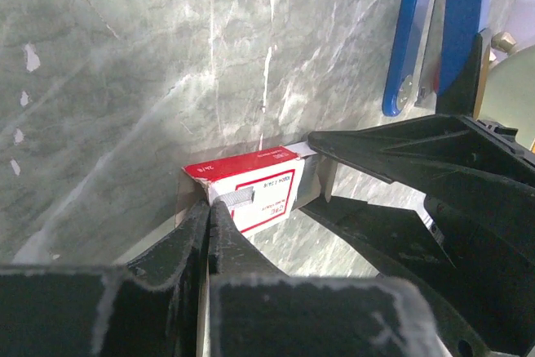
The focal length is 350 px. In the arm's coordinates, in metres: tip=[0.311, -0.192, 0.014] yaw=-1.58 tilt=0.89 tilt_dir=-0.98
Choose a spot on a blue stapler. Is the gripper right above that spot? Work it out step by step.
Blue stapler: pixel (461, 76)
Going straight down, the gripper lands at: (193, 195)
Offset right in the picture ≈ 0.199 m
Offset up in the picture ≈ 0.035 m
Picture right, in the arm's axes = (cos(yaw), sin(yaw)) = (cos(-1.58), sin(-1.58)) = (-0.009, -1.000)
Picture up, in the arm's axes = (-sin(yaw), cos(yaw)) = (1.000, -0.009)
Move = offset right × picture right + offset up × picture up = 0.199 × (-0.009, -1.000) + 0.035 × (1.000, -0.009) = (0.033, -0.199) m
Target = tip + move = (0.311, -0.192) + (0.033, -0.199) = (0.344, -0.391) m
Distance to move = √(0.033² + (-0.199)²) = 0.202 m
Lined up (within 0.02 m)? 0.202 ≥ 0.02, so no
